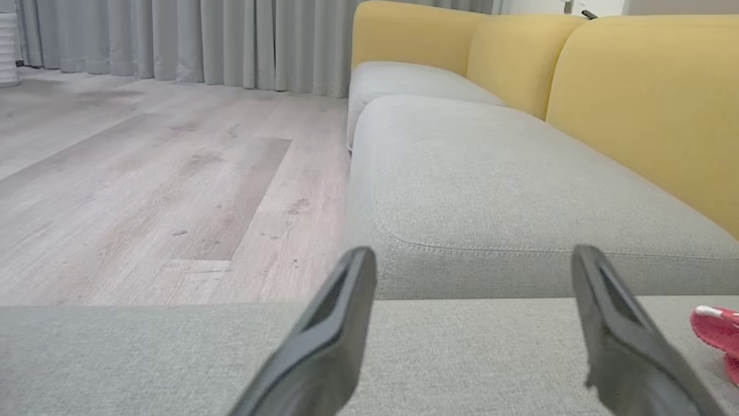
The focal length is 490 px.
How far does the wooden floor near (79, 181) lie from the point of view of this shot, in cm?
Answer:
I'd estimate 164.7 cm.
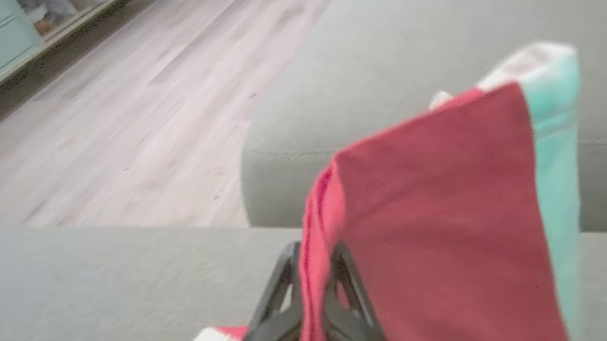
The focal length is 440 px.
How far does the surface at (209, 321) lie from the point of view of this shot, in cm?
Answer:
I'd estimate 29.5 cm.
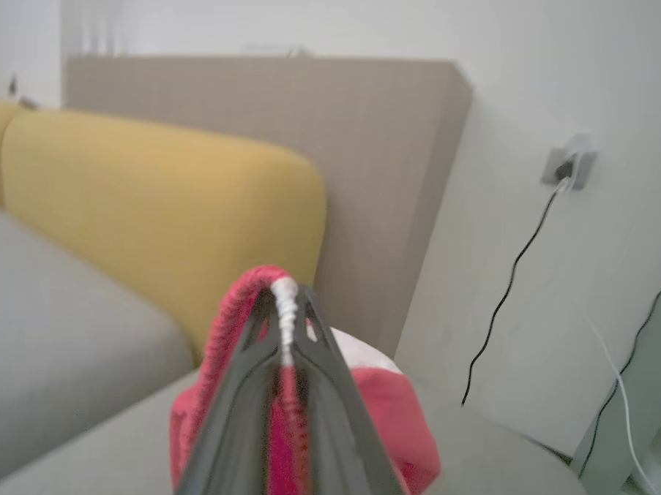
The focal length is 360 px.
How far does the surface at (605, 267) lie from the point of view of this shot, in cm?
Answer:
I'd estimate 89.9 cm.
